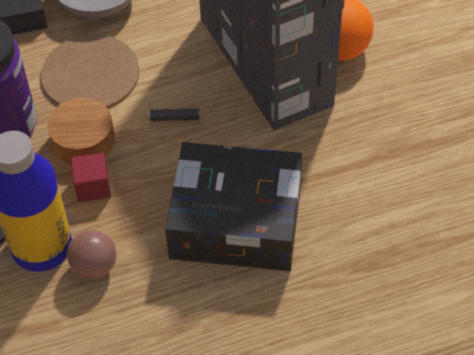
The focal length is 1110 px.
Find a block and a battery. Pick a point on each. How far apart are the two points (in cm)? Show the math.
Block: pixel (90, 177), depth ≈ 92.7 cm
Battery: pixel (174, 115), depth ≈ 98.9 cm
Difference in the image plane ≈ 8.7 cm
Depth difference = 98.9 - 92.7 = 6.2 cm
Straight-line distance = sqrt(difference in the image plane^2 + depth difference^2) = sqrt(8.7^2 + 6.2^2) = 10.7 cm
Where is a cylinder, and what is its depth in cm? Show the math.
Position in the image: (81, 129)
Opposite edges: (50, 136), (112, 122)
Size in pixels = sqrt((112 - 50)^2 + (136 - 122)^2) = 64 px
Physical size ≈ 5.5 cm
Depth = focal length * physical size / size in pixels = 1110 * 5.5 / 64 = 95.4 cm
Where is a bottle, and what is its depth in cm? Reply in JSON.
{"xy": [31, 205], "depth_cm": 83.4}
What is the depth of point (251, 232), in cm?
87.3
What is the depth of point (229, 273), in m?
0.905
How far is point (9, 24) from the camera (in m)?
1.047
